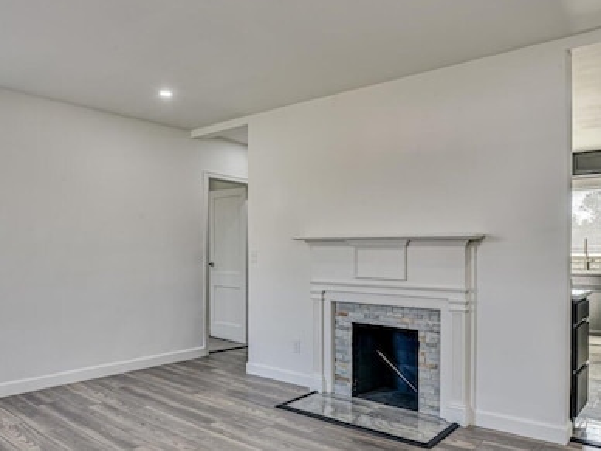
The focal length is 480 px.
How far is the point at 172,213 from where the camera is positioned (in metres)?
5.51

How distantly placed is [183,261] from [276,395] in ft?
6.98

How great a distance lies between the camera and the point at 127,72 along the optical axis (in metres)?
3.91

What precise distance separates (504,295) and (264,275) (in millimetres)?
2395

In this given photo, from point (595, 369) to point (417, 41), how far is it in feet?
13.2

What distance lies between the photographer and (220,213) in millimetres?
6829

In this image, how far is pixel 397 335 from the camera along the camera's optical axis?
414 cm

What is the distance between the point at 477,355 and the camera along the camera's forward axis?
3.39 meters

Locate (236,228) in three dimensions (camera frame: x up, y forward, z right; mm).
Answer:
(-55, 6582, -863)

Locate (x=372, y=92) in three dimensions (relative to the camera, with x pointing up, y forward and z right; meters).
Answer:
(1.12, 4.12, 0.62)

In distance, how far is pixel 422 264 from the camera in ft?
11.9

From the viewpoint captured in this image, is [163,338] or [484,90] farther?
[163,338]

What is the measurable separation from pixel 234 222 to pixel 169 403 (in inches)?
121

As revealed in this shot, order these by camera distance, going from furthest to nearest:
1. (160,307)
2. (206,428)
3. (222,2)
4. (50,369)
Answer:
(160,307)
(50,369)
(206,428)
(222,2)

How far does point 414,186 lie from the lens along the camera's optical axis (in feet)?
12.5

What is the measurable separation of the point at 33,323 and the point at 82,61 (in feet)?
7.79

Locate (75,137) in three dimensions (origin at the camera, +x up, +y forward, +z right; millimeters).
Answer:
(841, 4798, -2167)

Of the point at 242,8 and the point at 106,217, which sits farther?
the point at 106,217

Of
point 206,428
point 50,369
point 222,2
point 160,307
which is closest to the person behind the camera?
point 222,2

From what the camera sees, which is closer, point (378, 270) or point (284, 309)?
point (378, 270)

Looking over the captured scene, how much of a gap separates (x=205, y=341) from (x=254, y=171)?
2.18 metres

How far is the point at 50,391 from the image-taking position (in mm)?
4344

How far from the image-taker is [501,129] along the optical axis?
3377mm
